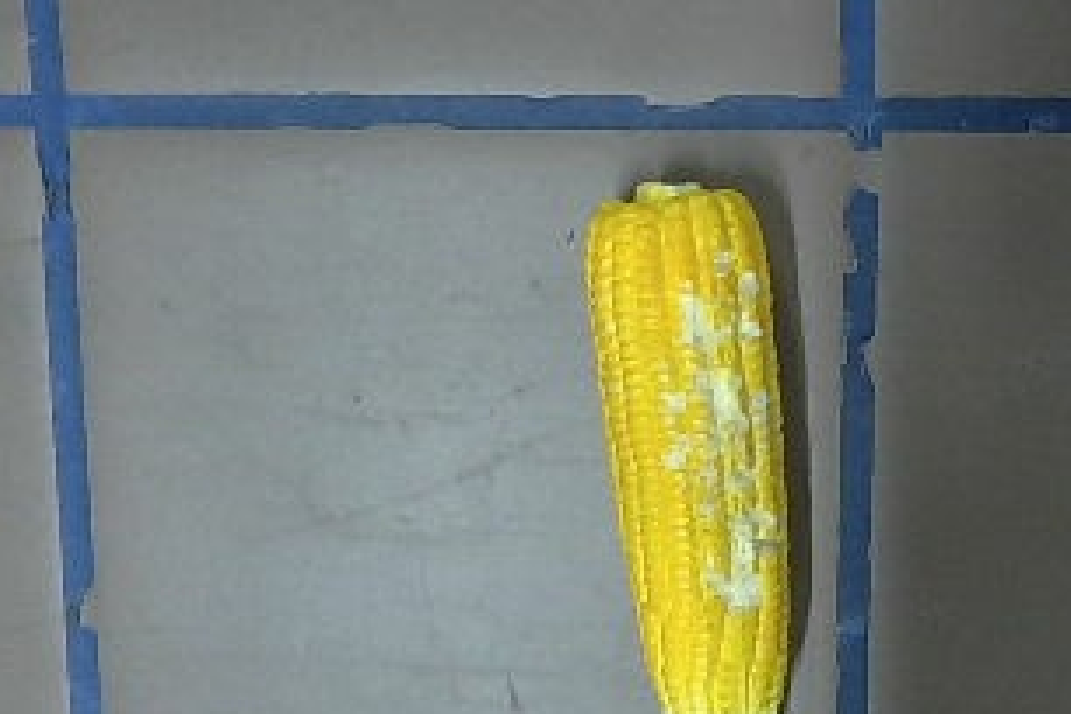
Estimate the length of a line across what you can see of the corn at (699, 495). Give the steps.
True span ≈ 4.7 cm
Edge pixels: (617, 503), (781, 488)
Span in pixels = √((781 − 617)² + (503 − 488)²) = 165 px
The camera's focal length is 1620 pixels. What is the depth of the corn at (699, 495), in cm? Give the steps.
Distance from the camera = focal length × true span / span in pixels = 1620 × 4.7 / 165 = 46.1 cm
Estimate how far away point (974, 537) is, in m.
0.494
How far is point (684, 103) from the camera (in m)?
0.475
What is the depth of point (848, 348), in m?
0.486
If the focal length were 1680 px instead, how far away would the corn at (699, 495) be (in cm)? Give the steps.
Distance from the camera = focal length × true span / span in pixels = 1680 × 4.7 / 165 = 47.9 cm
